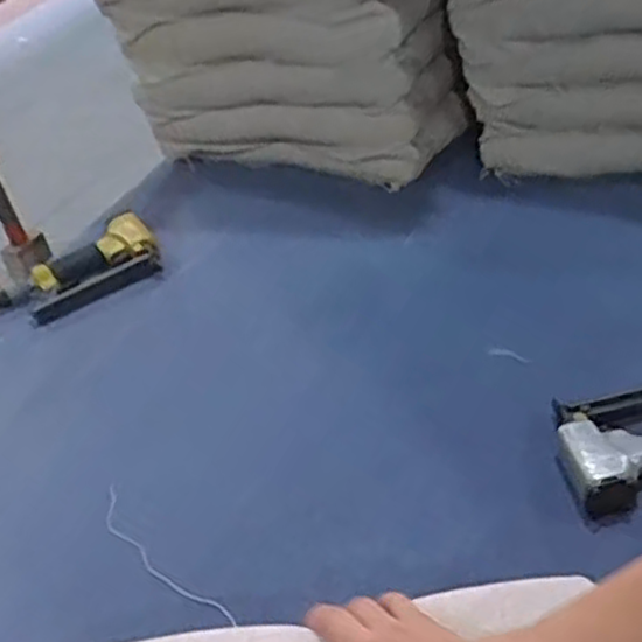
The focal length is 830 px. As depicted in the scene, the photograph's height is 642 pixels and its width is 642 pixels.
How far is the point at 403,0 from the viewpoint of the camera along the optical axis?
3.803 ft

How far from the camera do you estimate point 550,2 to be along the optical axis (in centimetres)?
107.7

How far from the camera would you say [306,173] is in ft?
4.370

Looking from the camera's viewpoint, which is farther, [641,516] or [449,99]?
[449,99]

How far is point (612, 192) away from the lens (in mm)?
1119

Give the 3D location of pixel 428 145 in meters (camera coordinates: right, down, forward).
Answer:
(0.162, -0.254, 1.241)

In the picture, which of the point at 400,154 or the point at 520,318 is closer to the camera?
the point at 520,318

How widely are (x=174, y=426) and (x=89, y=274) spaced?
34.6 cm

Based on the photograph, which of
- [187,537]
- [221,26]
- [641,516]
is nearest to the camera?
[641,516]

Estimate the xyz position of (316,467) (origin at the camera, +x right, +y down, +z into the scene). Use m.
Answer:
(-0.003, 0.159, 0.885)

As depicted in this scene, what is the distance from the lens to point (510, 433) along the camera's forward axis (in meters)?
0.853

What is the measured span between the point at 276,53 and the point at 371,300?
1.315 feet

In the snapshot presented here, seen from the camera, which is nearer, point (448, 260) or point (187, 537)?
point (187, 537)

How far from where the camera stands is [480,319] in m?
0.989

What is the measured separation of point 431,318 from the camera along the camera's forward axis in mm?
1011

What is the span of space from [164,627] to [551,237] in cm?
69.3

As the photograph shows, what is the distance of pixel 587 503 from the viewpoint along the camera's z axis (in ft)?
2.410

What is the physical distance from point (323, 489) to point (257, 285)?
13.78 inches

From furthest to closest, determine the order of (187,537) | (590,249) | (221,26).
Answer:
1. (221,26)
2. (590,249)
3. (187,537)

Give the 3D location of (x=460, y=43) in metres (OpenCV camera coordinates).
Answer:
(0.196, -0.379, 1.181)

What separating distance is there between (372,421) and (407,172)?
0.475 metres

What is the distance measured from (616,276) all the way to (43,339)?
2.396 feet

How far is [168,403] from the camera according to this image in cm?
99.7
